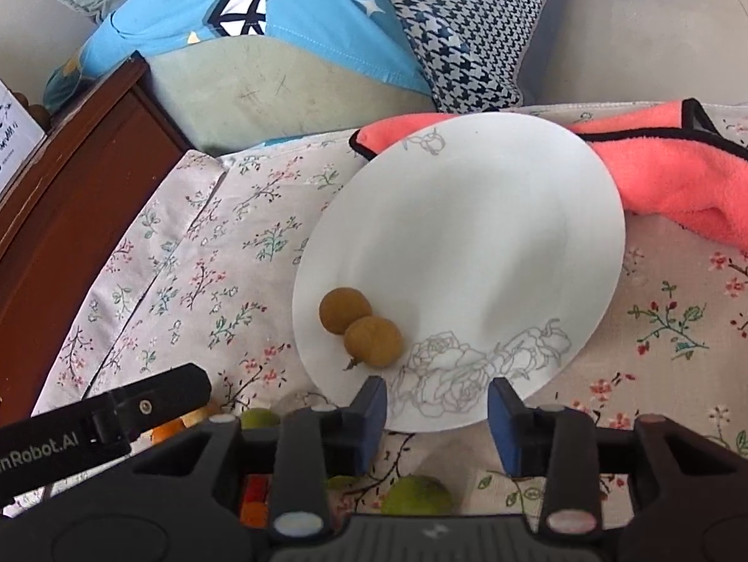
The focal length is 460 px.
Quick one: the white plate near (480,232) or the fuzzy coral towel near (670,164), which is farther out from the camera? the white plate
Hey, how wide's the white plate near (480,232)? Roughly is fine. 8 inches
